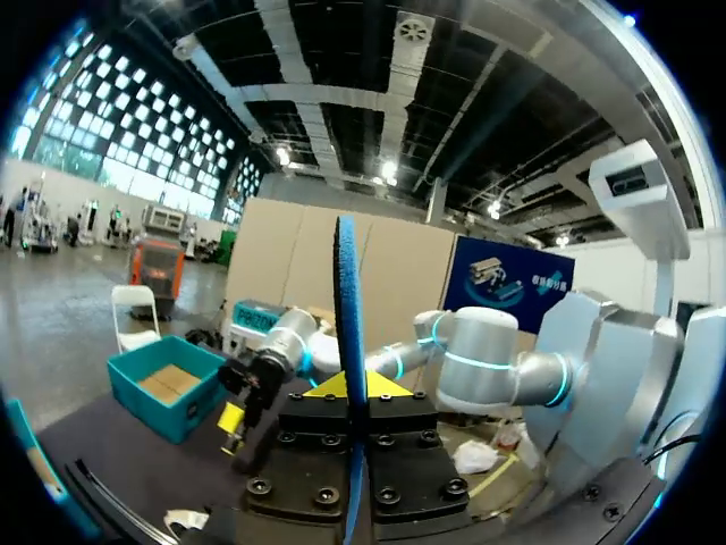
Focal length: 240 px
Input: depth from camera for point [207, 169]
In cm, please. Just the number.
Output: 659.9
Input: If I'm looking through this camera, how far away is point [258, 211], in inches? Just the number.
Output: 98.2
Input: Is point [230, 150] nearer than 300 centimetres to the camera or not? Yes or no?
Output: No.
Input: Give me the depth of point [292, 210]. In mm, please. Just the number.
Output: 2473
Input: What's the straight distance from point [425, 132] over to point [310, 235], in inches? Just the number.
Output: 211.7
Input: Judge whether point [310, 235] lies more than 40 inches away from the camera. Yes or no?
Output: Yes.
